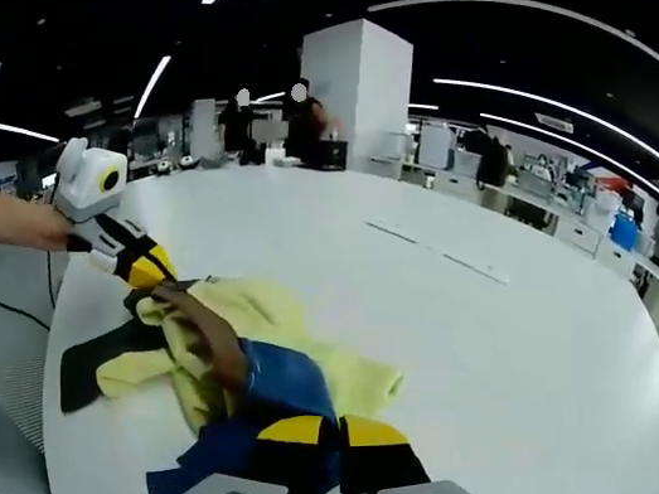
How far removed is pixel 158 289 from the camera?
194 mm

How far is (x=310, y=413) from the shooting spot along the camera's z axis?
4.27 inches

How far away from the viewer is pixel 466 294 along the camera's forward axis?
31.8 cm

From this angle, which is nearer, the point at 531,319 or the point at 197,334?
the point at 197,334

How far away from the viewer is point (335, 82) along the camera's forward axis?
2648 mm

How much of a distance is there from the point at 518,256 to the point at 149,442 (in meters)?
0.66

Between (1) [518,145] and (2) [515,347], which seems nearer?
(2) [515,347]

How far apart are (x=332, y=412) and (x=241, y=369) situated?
0.05m

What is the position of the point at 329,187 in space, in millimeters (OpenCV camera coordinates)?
(0, -202, 882)

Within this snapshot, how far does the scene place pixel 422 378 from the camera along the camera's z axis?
188 mm

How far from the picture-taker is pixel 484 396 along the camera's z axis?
168mm

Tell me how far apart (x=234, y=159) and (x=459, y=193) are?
1.81m

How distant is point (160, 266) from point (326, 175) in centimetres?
95.6

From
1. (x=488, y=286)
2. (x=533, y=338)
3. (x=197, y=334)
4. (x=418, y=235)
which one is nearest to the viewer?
(x=197, y=334)

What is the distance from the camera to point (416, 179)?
283.6 cm

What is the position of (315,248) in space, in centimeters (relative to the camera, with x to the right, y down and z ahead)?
(-2.1, 0.3, 41.0)

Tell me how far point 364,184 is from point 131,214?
0.80 m

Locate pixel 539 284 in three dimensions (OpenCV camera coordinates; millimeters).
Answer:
(376, 49, 366)

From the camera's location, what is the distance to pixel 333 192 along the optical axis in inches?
31.96

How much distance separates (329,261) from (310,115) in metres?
2.90

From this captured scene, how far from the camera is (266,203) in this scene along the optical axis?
651mm

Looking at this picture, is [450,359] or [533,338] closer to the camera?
[450,359]

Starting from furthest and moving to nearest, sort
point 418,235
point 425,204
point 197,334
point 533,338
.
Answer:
point 425,204
point 418,235
point 533,338
point 197,334
